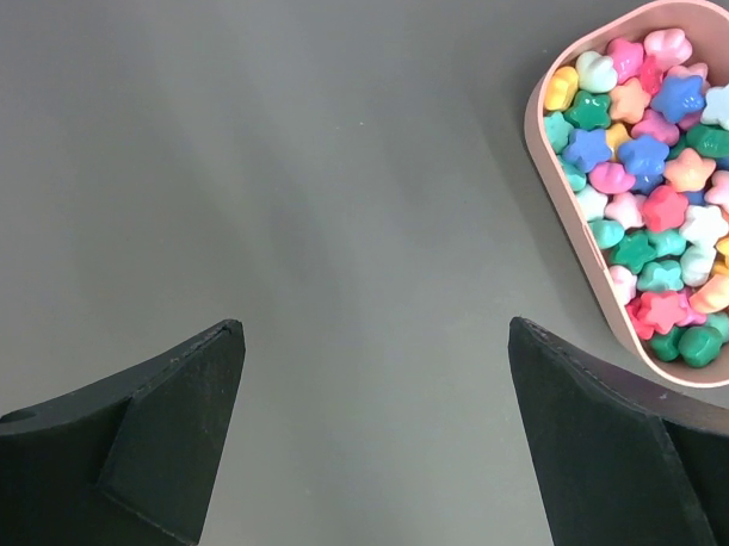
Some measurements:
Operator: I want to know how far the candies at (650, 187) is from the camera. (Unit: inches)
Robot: ~9.7 in
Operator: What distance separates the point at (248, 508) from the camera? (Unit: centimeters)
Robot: ~32.5 cm
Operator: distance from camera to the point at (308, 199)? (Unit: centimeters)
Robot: ~28.7 cm
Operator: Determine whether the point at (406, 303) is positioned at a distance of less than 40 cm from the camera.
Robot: Yes
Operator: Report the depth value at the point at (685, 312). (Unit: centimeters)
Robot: ~24.4 cm
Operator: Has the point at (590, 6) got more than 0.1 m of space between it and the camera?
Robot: Yes
